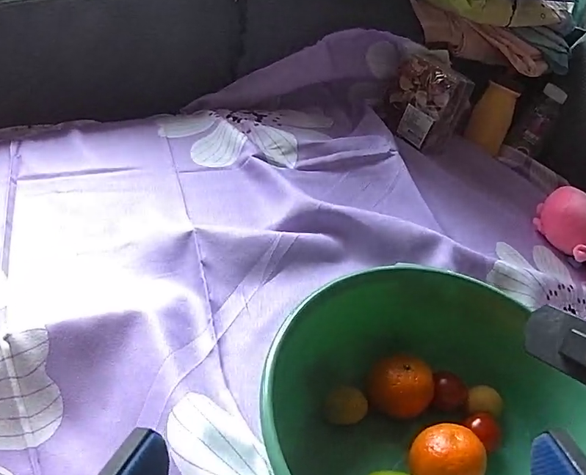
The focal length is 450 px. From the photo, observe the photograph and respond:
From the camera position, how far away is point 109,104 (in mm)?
520

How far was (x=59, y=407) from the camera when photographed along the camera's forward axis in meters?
0.226

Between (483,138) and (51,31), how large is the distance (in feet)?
2.137

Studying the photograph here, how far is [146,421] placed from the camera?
21.9 centimetres

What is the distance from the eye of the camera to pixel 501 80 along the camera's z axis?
64.9 centimetres

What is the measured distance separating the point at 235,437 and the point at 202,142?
344 mm

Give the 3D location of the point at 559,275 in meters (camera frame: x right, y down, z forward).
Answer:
(0.311, 0.036, 0.463)

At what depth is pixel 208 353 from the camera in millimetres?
279

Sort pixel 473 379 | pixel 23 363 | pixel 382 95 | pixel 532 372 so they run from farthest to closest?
pixel 382 95 → pixel 473 379 → pixel 532 372 → pixel 23 363

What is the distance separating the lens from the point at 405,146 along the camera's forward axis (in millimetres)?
591

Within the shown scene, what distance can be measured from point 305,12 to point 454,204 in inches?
13.19

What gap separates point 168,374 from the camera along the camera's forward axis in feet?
0.765

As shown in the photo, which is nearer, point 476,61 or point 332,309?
point 332,309

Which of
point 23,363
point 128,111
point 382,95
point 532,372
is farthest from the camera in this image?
point 382,95

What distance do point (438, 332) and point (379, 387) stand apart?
58 millimetres

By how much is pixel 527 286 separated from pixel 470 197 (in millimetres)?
173

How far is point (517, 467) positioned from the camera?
0.773 feet

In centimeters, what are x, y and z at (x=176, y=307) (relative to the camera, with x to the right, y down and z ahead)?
(-7.9, 4.5, 29.3)

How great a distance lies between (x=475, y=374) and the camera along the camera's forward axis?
0.907 ft

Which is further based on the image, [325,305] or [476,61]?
[476,61]

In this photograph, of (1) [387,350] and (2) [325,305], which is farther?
(1) [387,350]

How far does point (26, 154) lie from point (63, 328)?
0.277 meters

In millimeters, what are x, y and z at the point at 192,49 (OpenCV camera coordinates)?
(-136, -248, 547)
